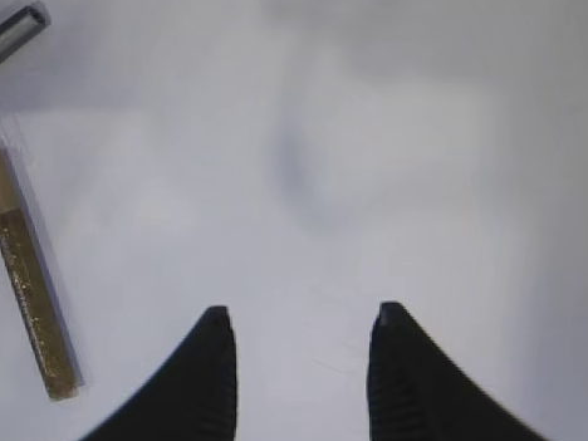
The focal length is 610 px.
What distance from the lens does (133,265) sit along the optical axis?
31.3cm

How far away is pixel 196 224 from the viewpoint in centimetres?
30.6

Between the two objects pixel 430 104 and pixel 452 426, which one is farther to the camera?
pixel 430 104

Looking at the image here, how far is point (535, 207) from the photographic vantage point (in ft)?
0.921

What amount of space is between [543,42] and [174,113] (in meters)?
0.174

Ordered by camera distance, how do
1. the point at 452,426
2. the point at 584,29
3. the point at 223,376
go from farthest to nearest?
the point at 584,29
the point at 223,376
the point at 452,426

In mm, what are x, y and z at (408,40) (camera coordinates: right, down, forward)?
(53, -82, 279)

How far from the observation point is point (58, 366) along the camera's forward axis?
0.315 meters

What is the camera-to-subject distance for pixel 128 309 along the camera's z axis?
1.040 feet

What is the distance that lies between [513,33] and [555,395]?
0.167 meters

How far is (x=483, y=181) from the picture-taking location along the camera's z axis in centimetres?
28.3

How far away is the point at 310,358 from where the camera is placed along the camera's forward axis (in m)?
0.306

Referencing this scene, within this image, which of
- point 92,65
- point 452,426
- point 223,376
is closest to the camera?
point 452,426

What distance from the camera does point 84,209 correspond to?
313mm

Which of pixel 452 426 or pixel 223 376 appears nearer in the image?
pixel 452 426

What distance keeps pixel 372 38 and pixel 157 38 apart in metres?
0.103

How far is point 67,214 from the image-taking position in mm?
315

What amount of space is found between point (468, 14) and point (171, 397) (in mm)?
241

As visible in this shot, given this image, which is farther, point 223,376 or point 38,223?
point 38,223

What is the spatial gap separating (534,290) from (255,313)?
132mm

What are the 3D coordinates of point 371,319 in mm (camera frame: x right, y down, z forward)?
(37, 48, 299)

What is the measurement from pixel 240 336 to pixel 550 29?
0.203m

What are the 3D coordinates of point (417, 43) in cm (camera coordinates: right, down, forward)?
(5.7, -8.1, 27.8)
